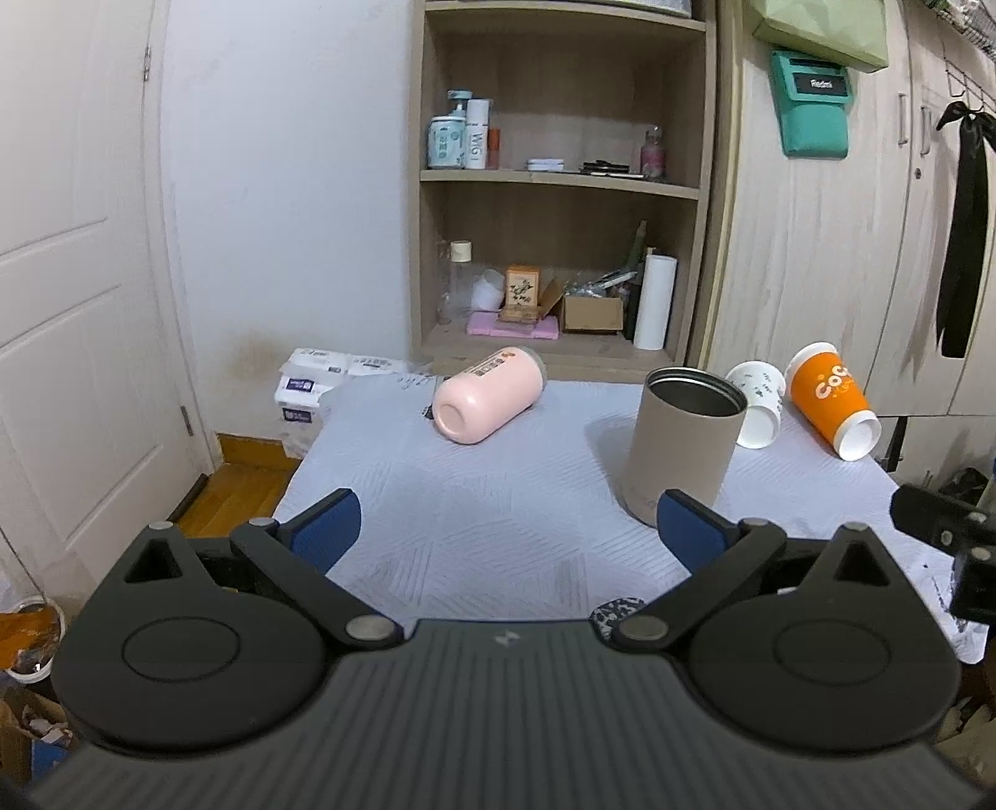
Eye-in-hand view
If the camera's near clipping plane were pushed steadily outward, which of the beige metal tumbler @ (690, 417) or the orange paper cup @ (821, 384) would get clipped first?
the beige metal tumbler
If the camera image were flipped horizontally, on which side of the pink tumbler @ (496, 389) would the beige metal tumbler @ (690, 417) appear, left or right?
left
If you kept only the pixel columns with index below width / 2, would the wardrobe @ (835, 251) still be visible?
no
If someone blew on the beige metal tumbler @ (690, 417) from the side facing the middle of the photo, which way would it drift in the image, left or right?
right
Working left-to-right across the frame, which of the pink tumbler @ (496, 389) and the orange paper cup @ (821, 384) gets handled last, the orange paper cup @ (821, 384) or the pink tumbler @ (496, 389)?
the orange paper cup
If we cropped this photo down to only its left half, would the orange paper cup @ (821, 384) still be in it?
no
